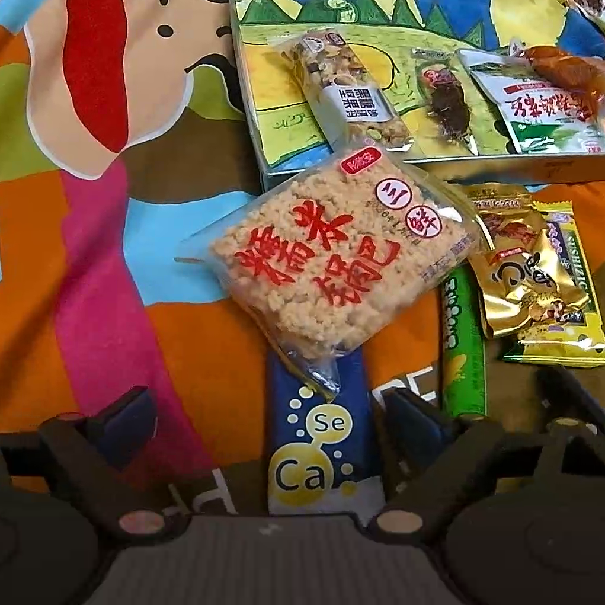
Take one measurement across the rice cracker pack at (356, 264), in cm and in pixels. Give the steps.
True size ≈ 7.3 cm
Edges: (277, 186), (403, 309)
Size in pixels = √((403 − 277)² + (309 − 186)²) = 176 px
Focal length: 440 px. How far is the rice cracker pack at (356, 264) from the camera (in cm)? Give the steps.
Depth = focal length × true size / size in pixels = 440 × 7.3 / 176 = 18.2 cm
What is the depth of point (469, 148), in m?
0.255
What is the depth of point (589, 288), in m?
0.176
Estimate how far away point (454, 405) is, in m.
0.156
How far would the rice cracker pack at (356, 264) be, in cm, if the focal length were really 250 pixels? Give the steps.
Depth = focal length × true size / size in pixels = 250 × 7.3 / 176 = 10.4 cm
